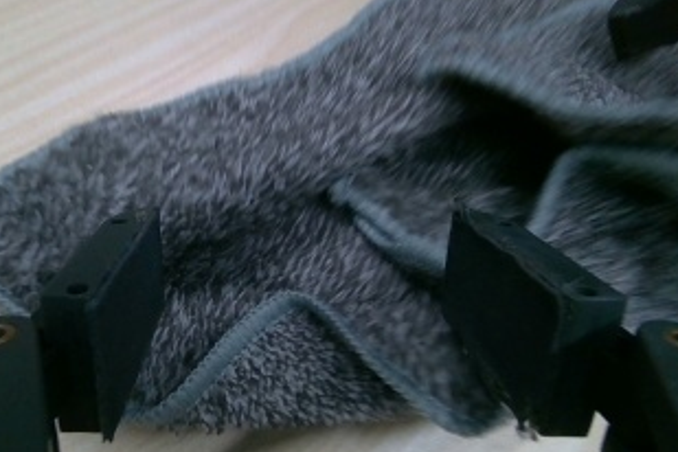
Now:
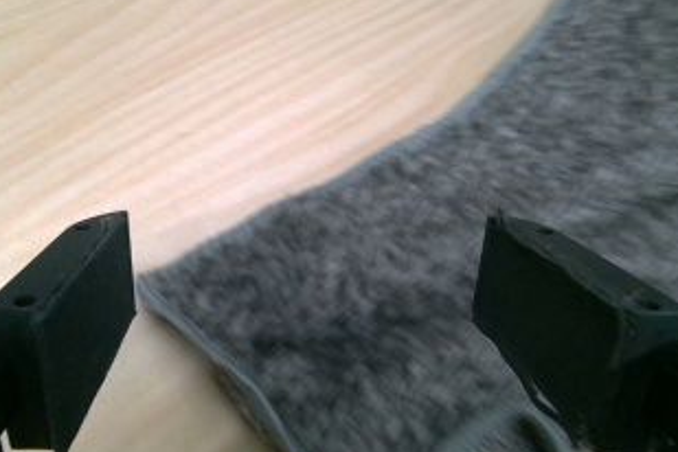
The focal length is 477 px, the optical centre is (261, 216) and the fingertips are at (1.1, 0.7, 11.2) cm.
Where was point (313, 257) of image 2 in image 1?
[104, 179]
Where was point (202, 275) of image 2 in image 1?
out of view
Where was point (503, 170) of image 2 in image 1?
[349, 115]
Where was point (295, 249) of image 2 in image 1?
[87, 170]
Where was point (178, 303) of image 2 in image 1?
out of view
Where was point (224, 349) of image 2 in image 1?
[0, 283]
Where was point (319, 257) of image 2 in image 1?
[111, 179]
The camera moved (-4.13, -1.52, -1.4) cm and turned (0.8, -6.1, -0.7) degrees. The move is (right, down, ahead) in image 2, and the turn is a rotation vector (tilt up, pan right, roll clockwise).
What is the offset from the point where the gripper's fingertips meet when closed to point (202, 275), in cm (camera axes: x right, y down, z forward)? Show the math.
Same point in image 1: out of view, so can't triangulate
Depth ~ 14.4 cm
Right of the camera = (x - centre x) * depth / focal length = (202 - 261) * 14.4 / 477 = -1.8 cm
Down from the camera = (y - centre y) * depth / focal length = (275 - 216) * 14.4 / 477 = 1.8 cm
From the fingertips = (right, down, depth) - fingertips = (-1.8, 1.8, 14.4) - (1.1, 0.7, 11.2) = (-2.9, 1.1, 3.2) cm
Is that point where the fingertips would close? no
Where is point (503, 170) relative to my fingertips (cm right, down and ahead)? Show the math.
Same point in image 1: (349, 115)
Lens distortion: small
With the camera's turn undone = (349, 115) rotated by (-0.8, 6.1, 0.7) degrees = (404, 121)
Disparity in x = 404 - 503 = -99 px
Pixels from centre = 404 - 261 = 143 px
Depth = (focal length * move right - pixels from centre * move ahead) / disparity = (477 * (-4.13) - 143 * (-1.4)) / (-99) = (-1970.01 - (-200.2)) / (-99) = -1769.81 / (-99) = 17.9 cm
Right of the camera = (x - centre x) * depth / focal length = (503 - 261) * 17.9 / 477 = 9.1 cm
Down from the camera = (y - centre y) * depth / focal length = (170 - 216) * 17.9 / 477 = -1.7 cm
From the fingertips = (right, down, depth) - fingertips = (9.1, -1.7, 17.9) - (1.1, 0.7, 11.2) = (8.0, -2.4, 6.7) cm
Is that point where the fingertips would close? no
